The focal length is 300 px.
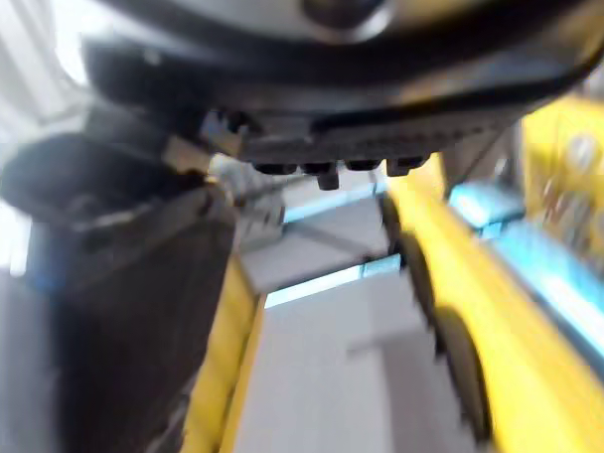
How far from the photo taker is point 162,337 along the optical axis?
0.06 meters

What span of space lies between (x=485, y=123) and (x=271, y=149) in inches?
1.72

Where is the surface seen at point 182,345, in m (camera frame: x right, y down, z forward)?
(-0.025, 0.025, 0.062)

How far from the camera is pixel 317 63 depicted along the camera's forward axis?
0.148 feet

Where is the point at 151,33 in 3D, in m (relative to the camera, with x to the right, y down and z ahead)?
(-0.022, -0.028, 0.044)

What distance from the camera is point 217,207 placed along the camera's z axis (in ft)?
0.21

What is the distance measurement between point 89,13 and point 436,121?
2.25 inches

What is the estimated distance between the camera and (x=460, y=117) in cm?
5.3

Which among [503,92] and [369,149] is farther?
[369,149]

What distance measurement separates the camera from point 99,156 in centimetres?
4.9

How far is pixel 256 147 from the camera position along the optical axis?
0.07m

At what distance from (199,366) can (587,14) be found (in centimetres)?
9.4

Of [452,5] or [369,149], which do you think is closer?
[452,5]

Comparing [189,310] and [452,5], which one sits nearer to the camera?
[452,5]

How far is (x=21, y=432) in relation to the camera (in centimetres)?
4.5

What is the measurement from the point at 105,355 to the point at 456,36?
2.76 inches

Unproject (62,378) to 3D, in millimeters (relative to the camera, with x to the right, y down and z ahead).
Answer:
(-34, 22, 44)

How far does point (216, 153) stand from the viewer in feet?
0.22

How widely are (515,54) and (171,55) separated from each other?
0.05 m

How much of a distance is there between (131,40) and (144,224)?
0.03 m

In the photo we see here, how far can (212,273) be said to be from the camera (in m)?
0.07
